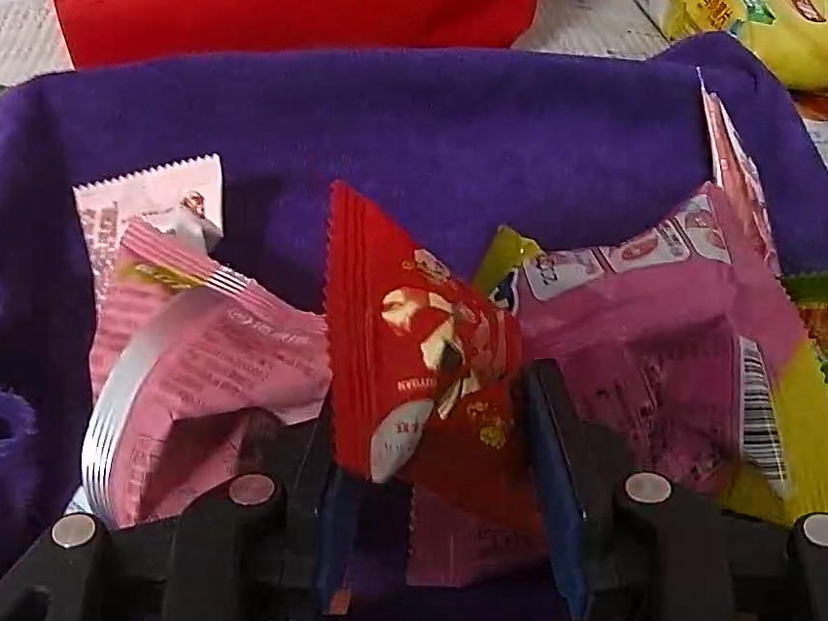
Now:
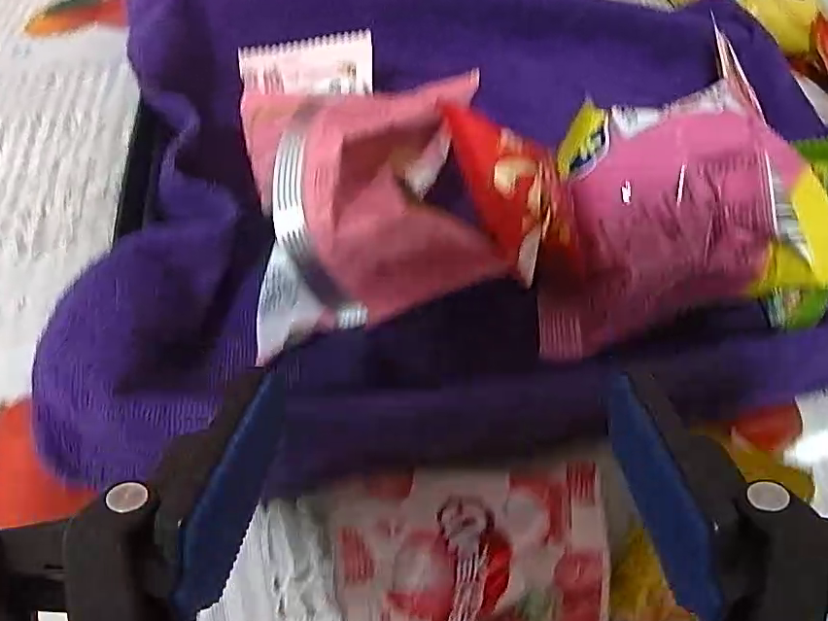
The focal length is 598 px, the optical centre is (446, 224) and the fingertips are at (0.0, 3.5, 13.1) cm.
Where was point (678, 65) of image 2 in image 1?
[661, 131]
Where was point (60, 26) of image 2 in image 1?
out of view
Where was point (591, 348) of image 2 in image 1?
[474, 575]
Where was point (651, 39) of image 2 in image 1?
[623, 101]
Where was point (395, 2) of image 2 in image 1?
[276, 94]
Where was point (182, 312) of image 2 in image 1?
out of view
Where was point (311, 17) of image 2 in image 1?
[171, 130]
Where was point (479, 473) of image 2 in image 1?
out of view
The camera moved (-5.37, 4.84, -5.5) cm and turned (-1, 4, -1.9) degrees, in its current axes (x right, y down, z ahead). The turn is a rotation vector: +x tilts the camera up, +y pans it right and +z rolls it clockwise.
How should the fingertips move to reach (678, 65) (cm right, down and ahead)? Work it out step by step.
Same point in image 1: (661, 131)
Lens distortion: too large to triangulate
Estimated depth: about 31.7 cm
Right of the camera: about 13.4 cm
Down from the camera: about -9.1 cm
Offset = (right, down, depth) - fingertips = (13.4, -9.1, 31.7) - (0.0, 3.5, 13.1) = (13.4, -12.6, 18.6) cm
Between the fingers? no
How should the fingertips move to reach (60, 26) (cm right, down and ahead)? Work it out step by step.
Same point in image 1: out of view, so can't triangulate
Estimated depth: about 25.0 cm
Right of the camera: about -20.0 cm
Down from the camera: about -10.2 cm
Offset = (right, down, depth) - fingertips = (-20.0, -10.2, 25.0) - (0.0, 3.5, 13.1) = (-20.0, -13.7, 11.9) cm
Between the fingers? no
